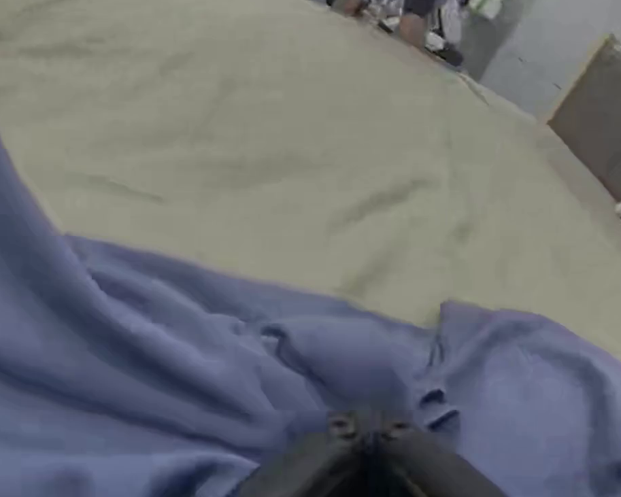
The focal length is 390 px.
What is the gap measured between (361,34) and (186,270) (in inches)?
28.65

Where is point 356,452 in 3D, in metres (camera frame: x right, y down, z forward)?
(0.010, 0.048, 0.083)

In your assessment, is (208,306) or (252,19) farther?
(252,19)

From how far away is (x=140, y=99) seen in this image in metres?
0.245

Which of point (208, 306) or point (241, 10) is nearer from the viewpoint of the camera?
point (208, 306)

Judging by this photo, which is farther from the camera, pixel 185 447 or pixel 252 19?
pixel 252 19

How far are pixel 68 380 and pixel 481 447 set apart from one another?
0.171m

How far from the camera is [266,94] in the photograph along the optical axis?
0.326 meters

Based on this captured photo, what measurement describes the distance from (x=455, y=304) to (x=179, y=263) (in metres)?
0.152

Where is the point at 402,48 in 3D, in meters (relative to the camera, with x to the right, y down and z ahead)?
(0.204, -0.471, 0.813)

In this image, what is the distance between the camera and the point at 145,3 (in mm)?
385

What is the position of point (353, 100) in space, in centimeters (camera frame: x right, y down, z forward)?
(4.4, -16.3, 40.5)

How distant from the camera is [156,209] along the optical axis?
18.9 centimetres

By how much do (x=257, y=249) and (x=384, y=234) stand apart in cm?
9.4

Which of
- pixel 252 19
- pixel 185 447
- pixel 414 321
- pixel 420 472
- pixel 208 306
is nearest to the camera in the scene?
pixel 420 472

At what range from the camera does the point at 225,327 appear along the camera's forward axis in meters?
0.147

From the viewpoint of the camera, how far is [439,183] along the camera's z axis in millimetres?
349

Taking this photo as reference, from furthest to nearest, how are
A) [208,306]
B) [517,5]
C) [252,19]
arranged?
[517,5]
[252,19]
[208,306]

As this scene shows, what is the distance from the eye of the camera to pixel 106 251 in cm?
15.1

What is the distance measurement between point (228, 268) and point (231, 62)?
0.255m

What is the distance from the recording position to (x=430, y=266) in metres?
0.252

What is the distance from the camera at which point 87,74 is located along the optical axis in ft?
0.789

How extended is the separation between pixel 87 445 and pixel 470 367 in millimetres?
170
